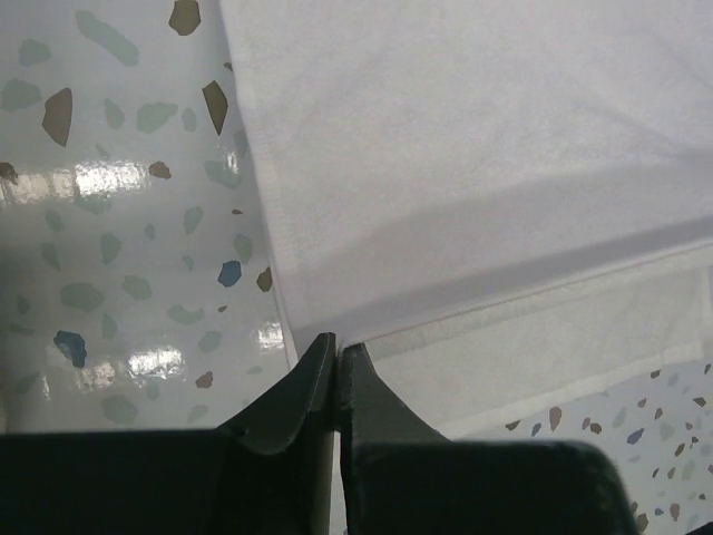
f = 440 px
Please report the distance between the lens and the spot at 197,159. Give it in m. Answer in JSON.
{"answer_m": 0.232}

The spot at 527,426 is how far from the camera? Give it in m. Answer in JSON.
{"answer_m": 0.330}

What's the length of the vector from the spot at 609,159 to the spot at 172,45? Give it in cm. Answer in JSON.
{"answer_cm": 27.3}

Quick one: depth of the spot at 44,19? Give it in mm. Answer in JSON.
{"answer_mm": 203}

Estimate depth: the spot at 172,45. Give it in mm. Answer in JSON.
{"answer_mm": 220}

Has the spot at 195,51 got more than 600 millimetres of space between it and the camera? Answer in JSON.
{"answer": false}

